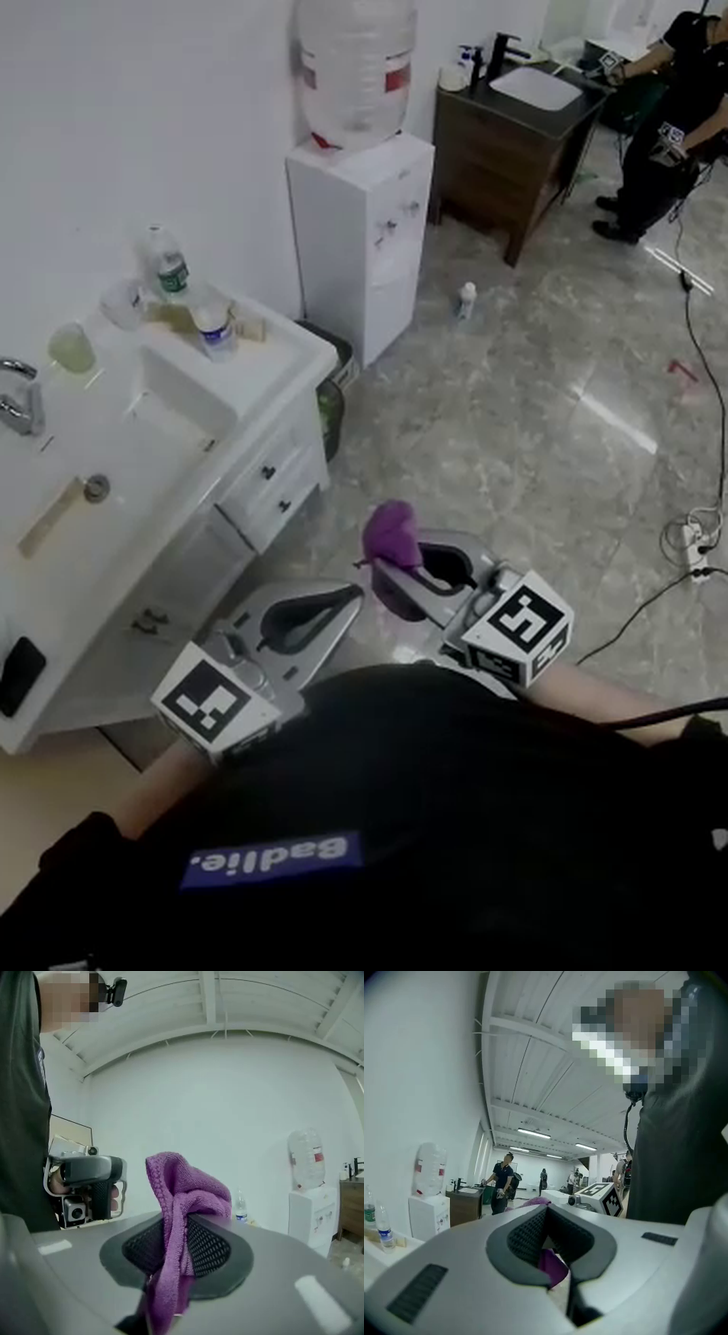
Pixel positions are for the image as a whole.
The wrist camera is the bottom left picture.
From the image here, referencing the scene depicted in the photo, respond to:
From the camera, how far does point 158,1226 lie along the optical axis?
8.1 cm

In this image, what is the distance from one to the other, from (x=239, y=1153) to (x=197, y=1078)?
0.864m

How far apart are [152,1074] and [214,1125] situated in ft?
3.160

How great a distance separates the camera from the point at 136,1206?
3.308ft

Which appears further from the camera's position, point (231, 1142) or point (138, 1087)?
point (138, 1087)

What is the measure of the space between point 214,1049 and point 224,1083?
0.554 meters

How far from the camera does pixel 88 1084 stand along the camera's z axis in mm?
1396

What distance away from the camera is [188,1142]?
1.000m

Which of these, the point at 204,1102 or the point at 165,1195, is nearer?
the point at 165,1195

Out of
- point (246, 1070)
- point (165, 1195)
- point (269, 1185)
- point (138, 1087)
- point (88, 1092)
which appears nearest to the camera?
point (165, 1195)

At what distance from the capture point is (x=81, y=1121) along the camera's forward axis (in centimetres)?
131.5

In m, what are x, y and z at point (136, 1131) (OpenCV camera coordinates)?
(-0.457, -0.218, 1.118)

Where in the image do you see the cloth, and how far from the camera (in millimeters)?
(185, 1192), 94 millimeters

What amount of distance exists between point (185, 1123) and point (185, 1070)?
64.9 centimetres

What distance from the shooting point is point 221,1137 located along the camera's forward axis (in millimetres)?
952

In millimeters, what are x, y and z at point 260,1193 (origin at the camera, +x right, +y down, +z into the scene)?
(655, 335, 823)

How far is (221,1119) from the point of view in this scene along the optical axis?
0.973 meters

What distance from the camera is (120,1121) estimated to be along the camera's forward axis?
3.870 feet
